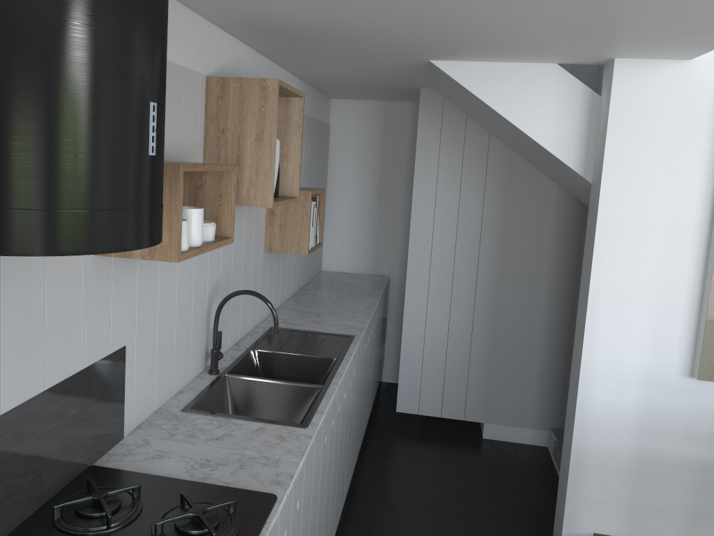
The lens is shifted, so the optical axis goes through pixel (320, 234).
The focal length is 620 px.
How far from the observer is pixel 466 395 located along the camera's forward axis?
4131mm

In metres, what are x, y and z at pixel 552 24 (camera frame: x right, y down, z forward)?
(0.79, -0.72, 2.12)

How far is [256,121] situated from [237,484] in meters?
1.29

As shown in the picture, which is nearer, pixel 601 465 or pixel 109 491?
pixel 109 491

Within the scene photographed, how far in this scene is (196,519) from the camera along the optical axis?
1472 mm

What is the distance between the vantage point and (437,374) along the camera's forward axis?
415cm

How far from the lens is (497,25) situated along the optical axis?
7.12 feet

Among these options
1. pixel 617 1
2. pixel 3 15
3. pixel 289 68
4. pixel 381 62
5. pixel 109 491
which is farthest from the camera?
pixel 289 68

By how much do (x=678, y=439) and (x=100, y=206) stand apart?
281 centimetres

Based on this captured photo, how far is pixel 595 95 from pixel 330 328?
1.74 metres

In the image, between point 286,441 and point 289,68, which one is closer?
point 286,441

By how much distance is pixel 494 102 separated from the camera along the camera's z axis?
2.91 m

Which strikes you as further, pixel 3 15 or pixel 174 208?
pixel 174 208

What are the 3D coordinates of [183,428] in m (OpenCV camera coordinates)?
(-0.45, 0.63, 2.02)

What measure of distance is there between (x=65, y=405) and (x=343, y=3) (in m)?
1.45

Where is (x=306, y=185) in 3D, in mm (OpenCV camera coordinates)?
(-105, -339, 4274)

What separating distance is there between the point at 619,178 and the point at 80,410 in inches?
91.2

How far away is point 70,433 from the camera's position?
163cm

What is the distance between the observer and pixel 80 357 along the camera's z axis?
1654 millimetres

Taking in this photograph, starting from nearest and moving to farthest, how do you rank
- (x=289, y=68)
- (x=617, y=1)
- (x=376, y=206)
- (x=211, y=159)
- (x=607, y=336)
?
(x=617, y=1)
(x=211, y=159)
(x=607, y=336)
(x=289, y=68)
(x=376, y=206)

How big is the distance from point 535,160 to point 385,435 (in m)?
2.01

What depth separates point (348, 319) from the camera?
3541 millimetres

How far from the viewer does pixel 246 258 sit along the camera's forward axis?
304 cm
